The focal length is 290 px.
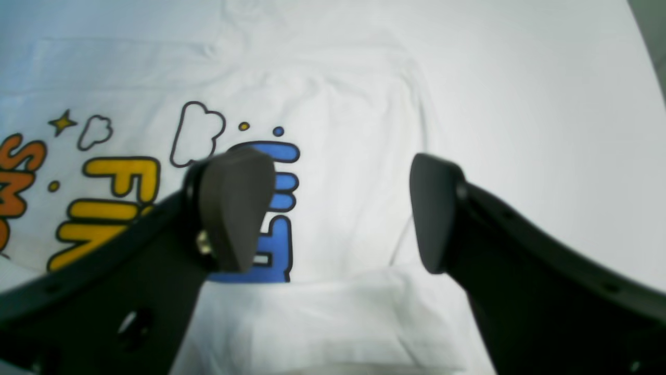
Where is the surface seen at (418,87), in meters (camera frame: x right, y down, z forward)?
(0.084, -0.100, 0.284)

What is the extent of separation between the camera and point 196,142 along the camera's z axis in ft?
0.883

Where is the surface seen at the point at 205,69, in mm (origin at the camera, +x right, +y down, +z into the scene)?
(-135, -125, 300)

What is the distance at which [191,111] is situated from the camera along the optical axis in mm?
282

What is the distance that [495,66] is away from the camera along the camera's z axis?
290mm

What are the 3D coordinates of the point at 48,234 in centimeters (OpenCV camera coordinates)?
(-24.8, 4.0, 24.5)

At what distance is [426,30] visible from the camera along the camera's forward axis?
1.010 ft

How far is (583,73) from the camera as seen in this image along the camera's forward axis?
28.5 centimetres

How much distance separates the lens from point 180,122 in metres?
0.277

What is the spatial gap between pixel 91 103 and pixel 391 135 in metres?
0.305

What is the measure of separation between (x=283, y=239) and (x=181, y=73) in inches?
8.36

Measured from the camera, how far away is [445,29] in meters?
0.308

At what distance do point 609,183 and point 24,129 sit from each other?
0.557 metres

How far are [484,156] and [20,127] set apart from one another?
456 millimetres

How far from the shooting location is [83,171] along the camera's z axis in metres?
0.264

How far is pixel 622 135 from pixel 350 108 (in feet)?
0.839

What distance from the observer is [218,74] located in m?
0.296

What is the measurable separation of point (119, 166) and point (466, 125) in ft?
1.074
